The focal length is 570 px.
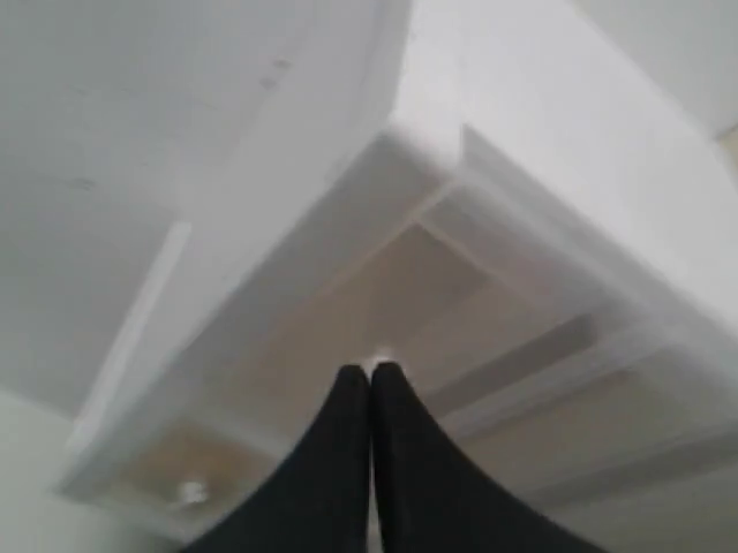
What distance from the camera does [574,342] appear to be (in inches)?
7.10

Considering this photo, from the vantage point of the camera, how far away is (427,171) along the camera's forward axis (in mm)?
134

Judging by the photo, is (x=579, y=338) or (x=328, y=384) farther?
(x=328, y=384)

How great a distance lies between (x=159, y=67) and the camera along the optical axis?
39.8cm

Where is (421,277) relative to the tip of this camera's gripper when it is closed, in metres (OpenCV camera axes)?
(0.018, -0.024, 0.059)

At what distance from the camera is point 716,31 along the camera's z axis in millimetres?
341

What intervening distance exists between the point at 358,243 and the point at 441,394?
0.308 ft

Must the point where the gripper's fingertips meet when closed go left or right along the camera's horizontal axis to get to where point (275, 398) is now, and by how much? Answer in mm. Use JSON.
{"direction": "left", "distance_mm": 40}

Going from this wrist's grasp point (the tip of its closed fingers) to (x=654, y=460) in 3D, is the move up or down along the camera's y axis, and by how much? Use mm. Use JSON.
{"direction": "down", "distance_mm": 50}

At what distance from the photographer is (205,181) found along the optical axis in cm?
46.3

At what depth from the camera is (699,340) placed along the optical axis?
0.582 feet

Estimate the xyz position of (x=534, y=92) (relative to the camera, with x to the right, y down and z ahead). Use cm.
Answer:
(5.9, -5.6, 20.1)

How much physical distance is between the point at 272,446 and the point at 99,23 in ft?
0.98

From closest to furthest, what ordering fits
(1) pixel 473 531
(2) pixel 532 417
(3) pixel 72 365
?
(1) pixel 473 531 → (2) pixel 532 417 → (3) pixel 72 365

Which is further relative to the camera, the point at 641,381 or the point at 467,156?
the point at 641,381

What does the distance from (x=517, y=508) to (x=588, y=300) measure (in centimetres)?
10.9

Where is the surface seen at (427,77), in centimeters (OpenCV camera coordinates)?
(1.5, -4.5, 14.7)

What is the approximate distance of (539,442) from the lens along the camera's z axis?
0.759ft

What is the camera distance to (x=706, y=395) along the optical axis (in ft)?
0.61

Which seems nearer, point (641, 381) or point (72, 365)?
point (641, 381)

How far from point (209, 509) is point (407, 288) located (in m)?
0.23

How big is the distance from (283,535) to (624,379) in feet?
0.52

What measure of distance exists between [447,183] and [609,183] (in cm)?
9.0

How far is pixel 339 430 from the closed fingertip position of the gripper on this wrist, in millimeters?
33

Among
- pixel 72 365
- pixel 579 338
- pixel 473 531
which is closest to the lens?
pixel 473 531

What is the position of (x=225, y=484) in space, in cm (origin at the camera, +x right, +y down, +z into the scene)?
(-7.8, 12.8, 31.5)

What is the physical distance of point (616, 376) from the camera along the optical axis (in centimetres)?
18.8
